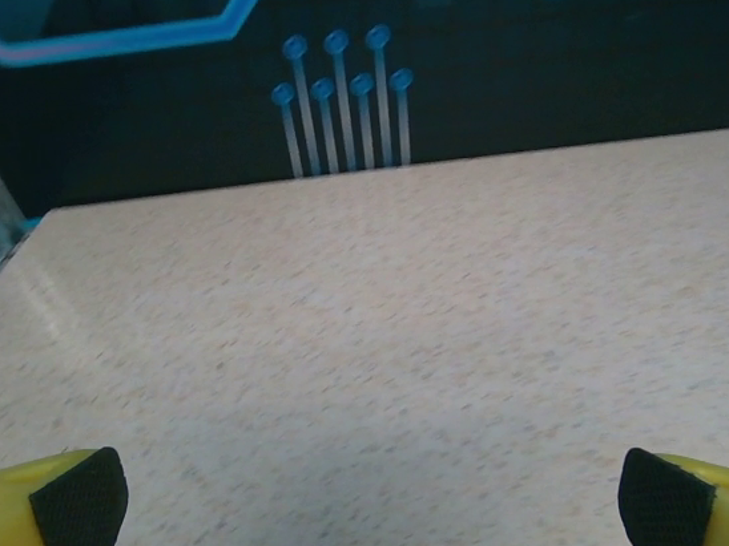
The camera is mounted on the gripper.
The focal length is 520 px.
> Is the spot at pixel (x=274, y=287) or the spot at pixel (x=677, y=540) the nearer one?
spot at pixel (x=677, y=540)
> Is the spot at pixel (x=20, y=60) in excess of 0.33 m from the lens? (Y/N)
Y
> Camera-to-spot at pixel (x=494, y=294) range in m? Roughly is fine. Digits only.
0.37
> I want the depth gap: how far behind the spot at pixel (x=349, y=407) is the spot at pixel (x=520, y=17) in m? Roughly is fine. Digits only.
0.15
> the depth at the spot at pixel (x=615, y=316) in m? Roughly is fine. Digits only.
0.34
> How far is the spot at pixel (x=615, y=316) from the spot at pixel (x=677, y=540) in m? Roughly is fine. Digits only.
0.28
